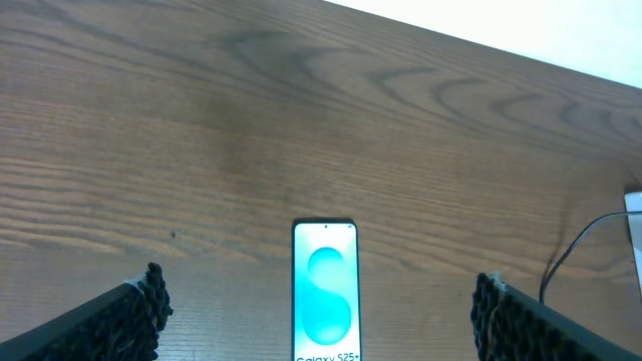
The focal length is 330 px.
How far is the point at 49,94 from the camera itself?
327 millimetres

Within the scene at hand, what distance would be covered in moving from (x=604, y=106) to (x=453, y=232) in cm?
39.8

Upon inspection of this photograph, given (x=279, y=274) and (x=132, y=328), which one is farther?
(x=279, y=274)

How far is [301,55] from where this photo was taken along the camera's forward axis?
0.42 meters

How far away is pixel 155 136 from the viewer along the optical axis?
347mm

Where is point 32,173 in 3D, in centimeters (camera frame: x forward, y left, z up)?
(30.8, 27.9, 0.7)

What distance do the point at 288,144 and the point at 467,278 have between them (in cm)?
28.2

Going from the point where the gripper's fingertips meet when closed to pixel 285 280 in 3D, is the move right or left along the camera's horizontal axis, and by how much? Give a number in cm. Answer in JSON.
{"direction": "left", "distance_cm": 4.1}

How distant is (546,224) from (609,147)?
21.0 cm

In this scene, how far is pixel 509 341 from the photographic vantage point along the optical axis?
0.271 ft

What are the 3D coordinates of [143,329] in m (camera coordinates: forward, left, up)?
(0.088, 0.049, -0.041)

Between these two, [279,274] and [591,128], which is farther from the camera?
[591,128]

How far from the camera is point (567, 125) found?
52.4 cm

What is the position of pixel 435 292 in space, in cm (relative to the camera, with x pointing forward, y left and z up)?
(39.7, -13.7, -13.6)

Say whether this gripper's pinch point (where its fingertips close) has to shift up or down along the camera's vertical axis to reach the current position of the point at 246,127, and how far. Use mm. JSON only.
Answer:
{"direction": "up", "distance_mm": 95}

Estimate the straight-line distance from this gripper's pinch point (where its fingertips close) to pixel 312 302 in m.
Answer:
0.27

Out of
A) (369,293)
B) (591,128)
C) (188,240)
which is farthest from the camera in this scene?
(591,128)

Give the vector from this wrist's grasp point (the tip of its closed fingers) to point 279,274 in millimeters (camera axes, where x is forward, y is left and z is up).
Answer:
(256, 47, -67)

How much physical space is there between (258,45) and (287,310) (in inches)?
12.34

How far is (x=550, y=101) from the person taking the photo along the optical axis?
1.723ft

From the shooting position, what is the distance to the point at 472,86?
0.48 meters

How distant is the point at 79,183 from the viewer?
0.32 metres

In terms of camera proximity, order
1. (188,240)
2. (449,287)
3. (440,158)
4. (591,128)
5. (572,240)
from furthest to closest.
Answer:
(591,128)
(572,240)
(440,158)
(449,287)
(188,240)

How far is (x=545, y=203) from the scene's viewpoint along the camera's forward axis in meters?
0.47

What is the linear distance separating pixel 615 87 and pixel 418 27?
15.75 inches

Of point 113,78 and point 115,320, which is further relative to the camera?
point 113,78

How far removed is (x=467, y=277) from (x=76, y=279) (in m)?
0.43
